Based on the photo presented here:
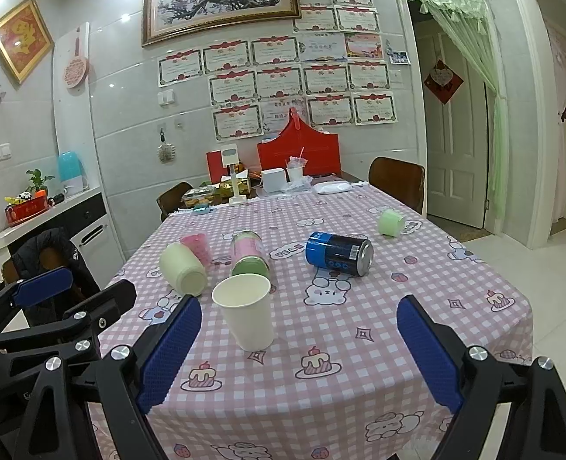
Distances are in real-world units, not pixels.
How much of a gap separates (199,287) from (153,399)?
40.8 centimetres

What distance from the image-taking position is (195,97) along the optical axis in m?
1.355

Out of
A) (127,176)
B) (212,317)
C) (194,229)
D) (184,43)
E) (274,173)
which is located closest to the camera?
(212,317)

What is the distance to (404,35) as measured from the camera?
4.175 feet

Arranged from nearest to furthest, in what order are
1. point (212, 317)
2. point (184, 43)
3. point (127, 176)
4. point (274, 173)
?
point (212, 317) → point (274, 173) → point (184, 43) → point (127, 176)

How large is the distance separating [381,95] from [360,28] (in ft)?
1.519

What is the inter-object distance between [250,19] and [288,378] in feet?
5.481

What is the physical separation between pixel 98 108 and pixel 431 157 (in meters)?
2.826

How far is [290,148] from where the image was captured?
130.0 cm

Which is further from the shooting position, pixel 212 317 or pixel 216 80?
pixel 216 80

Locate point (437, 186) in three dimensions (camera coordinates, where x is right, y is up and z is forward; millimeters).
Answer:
(1515, 423, 2319)

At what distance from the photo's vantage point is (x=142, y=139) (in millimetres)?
1404

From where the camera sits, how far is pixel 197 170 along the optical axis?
150.1cm

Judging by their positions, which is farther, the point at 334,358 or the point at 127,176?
the point at 127,176

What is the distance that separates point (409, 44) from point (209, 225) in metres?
1.645

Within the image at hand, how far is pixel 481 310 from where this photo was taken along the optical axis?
0.994 ft

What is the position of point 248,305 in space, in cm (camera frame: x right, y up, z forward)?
(-3.9, -8.4, 29.2)

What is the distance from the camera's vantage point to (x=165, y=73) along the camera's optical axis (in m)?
1.284

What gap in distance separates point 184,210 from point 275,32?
113.0 centimetres

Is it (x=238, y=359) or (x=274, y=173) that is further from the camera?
(x=274, y=173)

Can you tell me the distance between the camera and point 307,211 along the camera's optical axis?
840 mm

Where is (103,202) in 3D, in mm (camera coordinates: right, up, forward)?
(-1174, 169, 1472)

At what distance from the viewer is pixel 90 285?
991 millimetres
